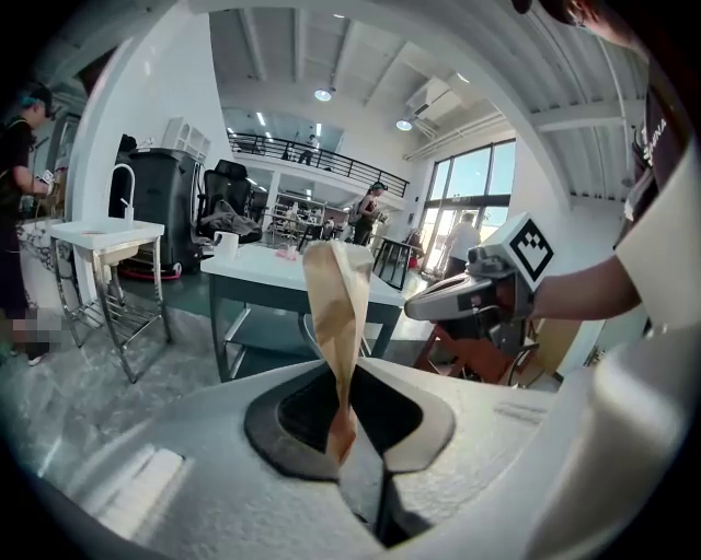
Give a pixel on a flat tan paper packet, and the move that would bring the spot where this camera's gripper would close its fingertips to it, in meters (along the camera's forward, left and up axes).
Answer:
(337, 311), offset (-0.017, 0.015, 0.035)

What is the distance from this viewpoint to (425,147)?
4881mm

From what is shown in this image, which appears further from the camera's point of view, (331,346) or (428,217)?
(428,217)

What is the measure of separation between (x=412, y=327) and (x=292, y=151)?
696.8cm

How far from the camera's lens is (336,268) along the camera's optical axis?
0.303ft

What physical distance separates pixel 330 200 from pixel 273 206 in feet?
8.441

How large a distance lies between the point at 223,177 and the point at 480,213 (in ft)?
17.622

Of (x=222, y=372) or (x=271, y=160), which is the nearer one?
(x=222, y=372)

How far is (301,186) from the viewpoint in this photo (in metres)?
6.183

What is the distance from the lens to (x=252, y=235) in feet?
4.585

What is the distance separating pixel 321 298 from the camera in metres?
0.093

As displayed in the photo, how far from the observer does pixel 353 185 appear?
5902 mm

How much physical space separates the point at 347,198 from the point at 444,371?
6999 mm

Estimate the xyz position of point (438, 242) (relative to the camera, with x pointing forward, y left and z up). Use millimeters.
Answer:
(4975, -2916, 1188)

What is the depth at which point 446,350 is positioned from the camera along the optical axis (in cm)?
128.4

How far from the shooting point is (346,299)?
0.092 m

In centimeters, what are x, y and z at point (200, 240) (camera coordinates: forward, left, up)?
(122.8, 139.8, 36.2)

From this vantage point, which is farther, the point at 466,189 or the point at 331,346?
the point at 466,189
